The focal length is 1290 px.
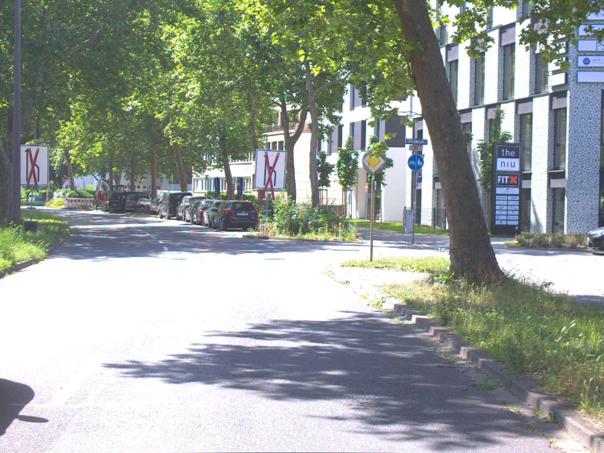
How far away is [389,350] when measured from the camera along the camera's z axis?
13473mm

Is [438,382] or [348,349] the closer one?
[438,382]

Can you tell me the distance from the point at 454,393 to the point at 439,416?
1.15 m

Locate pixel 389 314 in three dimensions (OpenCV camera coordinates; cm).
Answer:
(121, 121, 1793)

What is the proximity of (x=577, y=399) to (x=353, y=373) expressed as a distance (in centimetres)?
271

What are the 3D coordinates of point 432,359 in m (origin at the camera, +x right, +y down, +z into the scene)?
(1.29, 1.31, 12.84)

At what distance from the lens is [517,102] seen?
63.7 metres

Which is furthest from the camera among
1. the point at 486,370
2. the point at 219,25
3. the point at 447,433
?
the point at 219,25

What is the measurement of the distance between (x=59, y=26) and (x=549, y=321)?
34274 mm

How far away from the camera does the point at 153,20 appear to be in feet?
178

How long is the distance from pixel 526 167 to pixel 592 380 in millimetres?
43742

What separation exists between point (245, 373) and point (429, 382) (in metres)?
1.70

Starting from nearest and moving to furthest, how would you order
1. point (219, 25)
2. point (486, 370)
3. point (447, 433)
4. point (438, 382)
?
point (447, 433) < point (438, 382) < point (486, 370) < point (219, 25)

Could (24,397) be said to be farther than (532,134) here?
No

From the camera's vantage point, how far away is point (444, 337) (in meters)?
14.9

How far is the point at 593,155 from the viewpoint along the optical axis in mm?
56508

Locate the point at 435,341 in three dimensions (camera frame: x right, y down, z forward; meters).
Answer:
(1.51, 1.29, 14.61)

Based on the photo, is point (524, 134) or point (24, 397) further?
point (524, 134)

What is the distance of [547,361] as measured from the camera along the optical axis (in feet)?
37.4

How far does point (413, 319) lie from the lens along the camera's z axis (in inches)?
676

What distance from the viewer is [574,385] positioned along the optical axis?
1002cm

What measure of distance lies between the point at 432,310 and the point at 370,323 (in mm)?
1215

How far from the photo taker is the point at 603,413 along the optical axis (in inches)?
348
